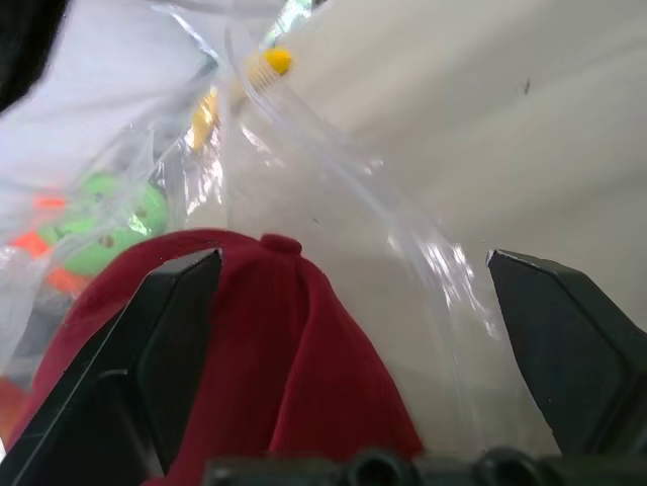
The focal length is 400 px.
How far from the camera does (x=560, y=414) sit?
7.4 cm

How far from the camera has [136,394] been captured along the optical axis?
0.200ft

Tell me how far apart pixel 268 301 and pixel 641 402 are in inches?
3.22

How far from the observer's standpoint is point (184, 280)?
7.6 cm

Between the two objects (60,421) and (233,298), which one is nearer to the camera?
(60,421)

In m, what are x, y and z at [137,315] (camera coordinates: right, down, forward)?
(-0.031, 0.012, 0.066)

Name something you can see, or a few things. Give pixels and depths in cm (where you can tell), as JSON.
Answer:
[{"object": "bag film", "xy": [344, 182]}, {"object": "cap", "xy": [254, 354], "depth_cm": 9.9}]

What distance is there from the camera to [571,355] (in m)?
0.072

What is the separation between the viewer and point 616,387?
63 millimetres

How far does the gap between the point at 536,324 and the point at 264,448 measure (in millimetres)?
65

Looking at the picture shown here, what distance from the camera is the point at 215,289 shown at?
0.300ft

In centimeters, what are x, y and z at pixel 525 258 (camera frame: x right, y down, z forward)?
(4.5, 0.3, 8.8)

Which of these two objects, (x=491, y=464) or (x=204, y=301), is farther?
(x=204, y=301)

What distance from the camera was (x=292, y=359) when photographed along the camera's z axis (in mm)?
104

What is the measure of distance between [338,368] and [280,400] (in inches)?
0.66

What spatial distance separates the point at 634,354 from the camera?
6.0 centimetres

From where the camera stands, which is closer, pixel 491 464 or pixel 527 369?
pixel 491 464
